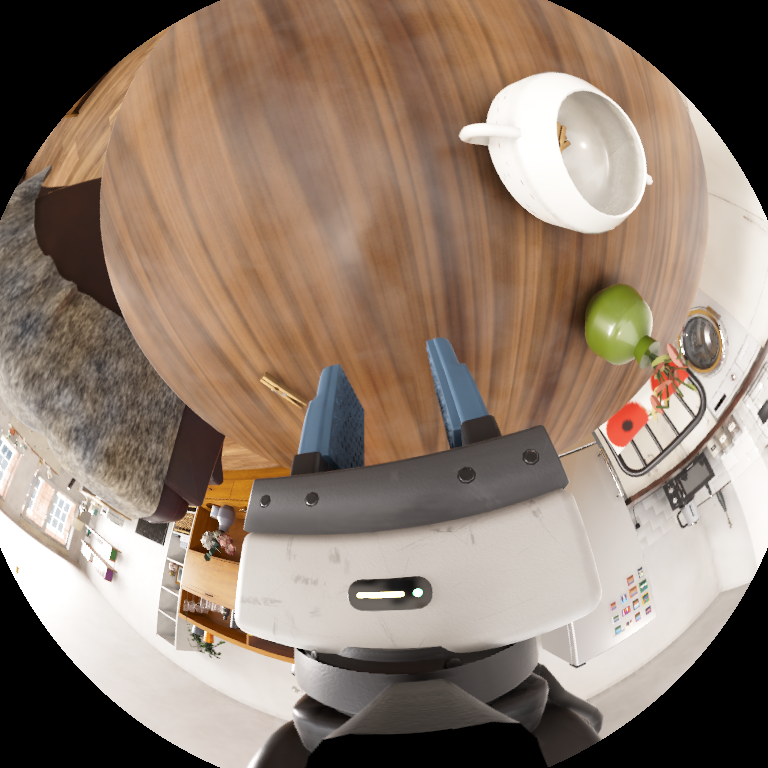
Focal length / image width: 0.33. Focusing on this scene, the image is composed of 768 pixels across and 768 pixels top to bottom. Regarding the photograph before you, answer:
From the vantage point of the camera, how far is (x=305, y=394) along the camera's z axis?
33.0 centimetres

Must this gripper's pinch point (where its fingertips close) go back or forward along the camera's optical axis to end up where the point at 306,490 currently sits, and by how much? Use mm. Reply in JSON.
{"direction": "back", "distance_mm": 64}

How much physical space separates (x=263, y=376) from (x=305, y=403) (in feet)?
0.226

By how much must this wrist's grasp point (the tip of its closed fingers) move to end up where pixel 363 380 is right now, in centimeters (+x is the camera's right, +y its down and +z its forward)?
(-3.0, -0.2, 18.6)

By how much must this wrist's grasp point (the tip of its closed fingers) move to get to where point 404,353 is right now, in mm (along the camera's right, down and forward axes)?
(20, -33, 161)

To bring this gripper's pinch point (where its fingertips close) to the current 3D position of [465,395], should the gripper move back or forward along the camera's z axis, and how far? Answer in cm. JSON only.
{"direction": "back", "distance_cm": 4.7}

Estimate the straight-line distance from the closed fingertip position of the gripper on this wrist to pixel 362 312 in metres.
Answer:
0.144

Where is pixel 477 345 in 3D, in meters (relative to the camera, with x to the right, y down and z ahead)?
(0.113, -0.046, 0.287)

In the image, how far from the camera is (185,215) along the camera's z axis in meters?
0.155

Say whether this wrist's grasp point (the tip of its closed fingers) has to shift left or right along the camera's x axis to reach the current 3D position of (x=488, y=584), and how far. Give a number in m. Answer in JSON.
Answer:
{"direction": "right", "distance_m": 0.017}

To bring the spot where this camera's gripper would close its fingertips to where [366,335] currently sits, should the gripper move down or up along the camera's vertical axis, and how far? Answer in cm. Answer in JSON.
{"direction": "up", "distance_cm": 5.1}

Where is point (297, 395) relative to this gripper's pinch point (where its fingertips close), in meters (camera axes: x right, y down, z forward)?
(-0.120, 0.018, 0.193)

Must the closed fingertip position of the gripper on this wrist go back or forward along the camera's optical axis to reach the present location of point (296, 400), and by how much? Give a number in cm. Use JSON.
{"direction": "forward", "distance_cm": 20.0}

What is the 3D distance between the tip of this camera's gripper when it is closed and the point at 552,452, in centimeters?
8.9

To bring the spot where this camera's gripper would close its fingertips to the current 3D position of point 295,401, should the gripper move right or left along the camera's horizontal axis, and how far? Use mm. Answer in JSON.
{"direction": "left", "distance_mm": 125}

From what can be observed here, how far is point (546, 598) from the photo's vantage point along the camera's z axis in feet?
0.099

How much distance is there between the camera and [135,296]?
19.8 centimetres

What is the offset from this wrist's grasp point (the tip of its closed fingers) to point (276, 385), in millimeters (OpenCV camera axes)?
(-142, 4, 172)
